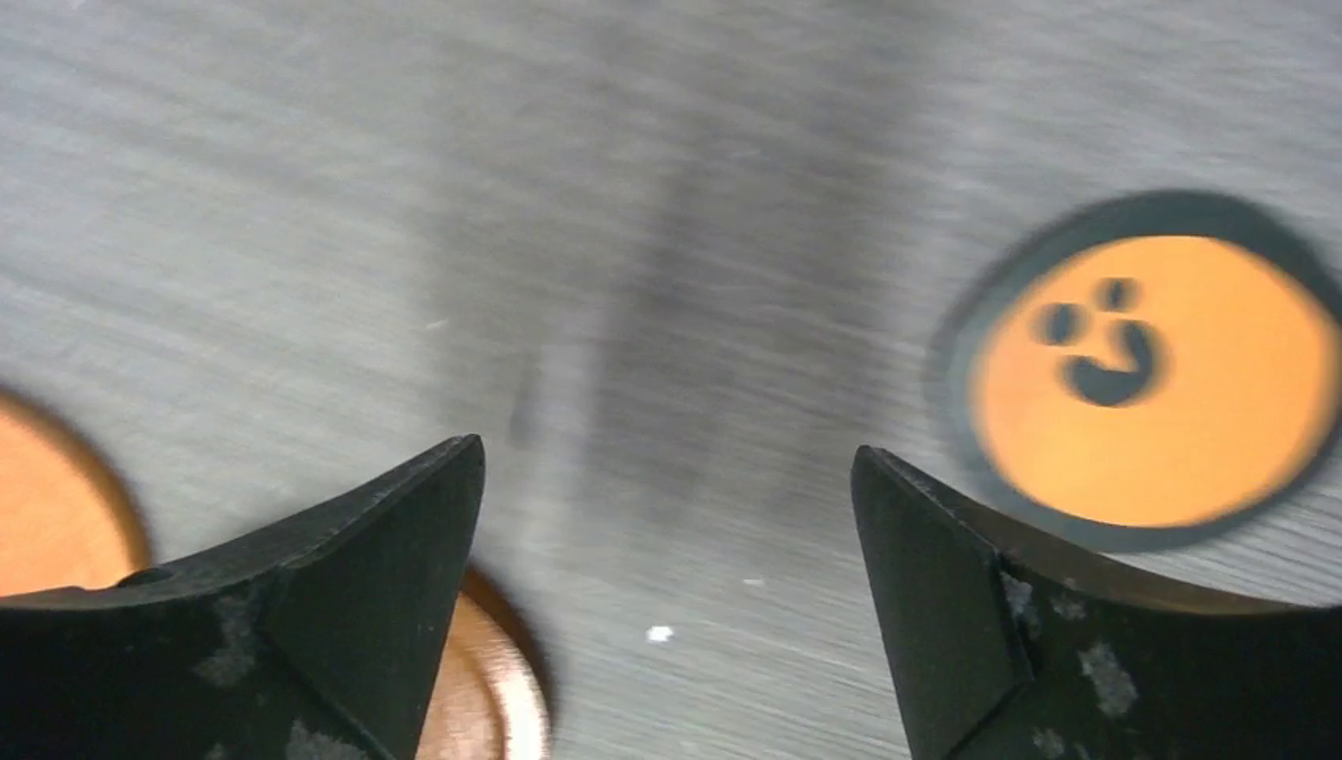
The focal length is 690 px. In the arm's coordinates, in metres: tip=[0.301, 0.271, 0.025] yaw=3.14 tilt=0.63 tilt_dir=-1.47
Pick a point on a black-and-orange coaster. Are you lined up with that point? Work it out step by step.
Black-and-orange coaster: at (1138, 371)
Where the gripper would land if lowered straight down: (666, 440)
Error right in the image ~ 0.105 m
Error up in the image ~ 0.019 m
Image right, in the arm's axes = (cos(yaw), sin(yaw)) = (cos(3.14), sin(3.14)) = (-1.000, 0.002)
Image up, in the arm's axes = (-sin(yaw), cos(yaw)) = (-0.002, -1.000)
Move = error right * image right + error up * image up = 0.105 * (-1.000, 0.002) + 0.019 * (-0.002, -1.000) = (-0.105, -0.019) m
Target = tip + move = (0.301, 0.271) + (-0.105, -0.019) = (0.196, 0.252) m
Distance to move = sqrt((-0.105)**2 + (-0.019)**2) = 0.107 m
Lined up (within 0.02 m)? 0.107 >= 0.02, so no
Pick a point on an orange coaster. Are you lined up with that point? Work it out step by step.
Orange coaster: at (72, 537)
Where the gripper would land if lowered straight down: (666, 440)
Error right in the image ~ -0.152 m
Error up in the image ~ -0.029 m
Image right, in the arm's axes = (cos(yaw), sin(yaw)) = (cos(3.14), sin(3.14)) = (-1.000, 0.002)
Image up, in the arm's axes = (-sin(yaw), cos(yaw)) = (-0.002, -1.000)
Move = error right * image right + error up * image up = -0.152 * (-1.000, 0.002) + (-0.029) * (-0.002, -1.000) = (0.152, 0.029) m
Target = tip + move = (0.301, 0.271) + (0.152, 0.029) = (0.453, 0.300) m
Distance to move = sqrt(0.152**2 + 0.029**2) = 0.155 m
Lined up (within 0.02 m)? 0.155 >= 0.02, so no
